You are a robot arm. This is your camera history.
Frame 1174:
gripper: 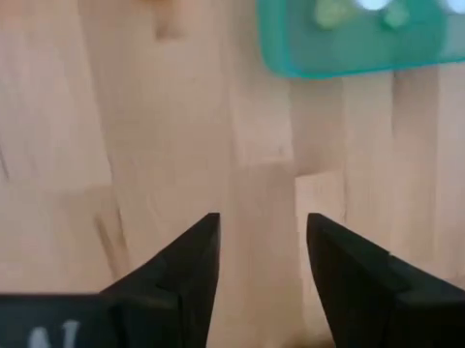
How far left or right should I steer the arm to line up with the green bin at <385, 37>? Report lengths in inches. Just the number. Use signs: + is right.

4.2

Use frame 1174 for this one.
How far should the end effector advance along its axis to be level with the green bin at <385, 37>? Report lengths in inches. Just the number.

6.9

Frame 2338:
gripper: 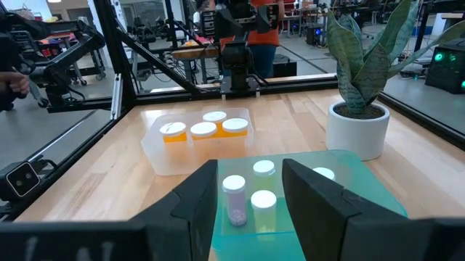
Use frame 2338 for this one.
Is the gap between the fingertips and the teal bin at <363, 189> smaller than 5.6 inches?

nope

